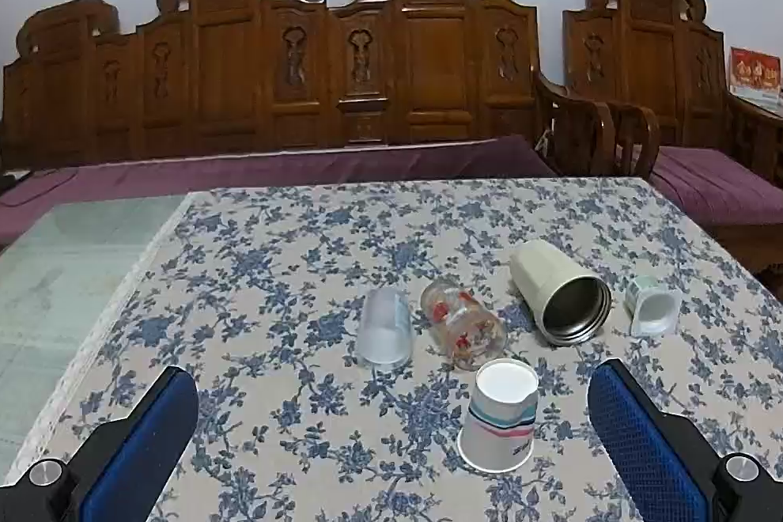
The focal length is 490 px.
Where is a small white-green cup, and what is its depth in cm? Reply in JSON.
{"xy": [654, 304], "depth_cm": 52.2}
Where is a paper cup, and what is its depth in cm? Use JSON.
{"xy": [500, 417], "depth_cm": 35.9}
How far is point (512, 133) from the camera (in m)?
1.586
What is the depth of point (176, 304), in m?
0.612
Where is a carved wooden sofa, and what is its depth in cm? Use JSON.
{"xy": [269, 88], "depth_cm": 154.2}
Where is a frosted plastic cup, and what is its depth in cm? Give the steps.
Pixel: (384, 328)
Edges: (359, 326), (412, 330)
Apparent size = sqrt((412 - 359)**2 + (330 - 326)**2) = 53 px
Physical size ~ 5.6 cm
Depth = focal length * physical size / apparent size = 490 * 5.6 / 53 = 51.8 cm
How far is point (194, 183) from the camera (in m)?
1.330
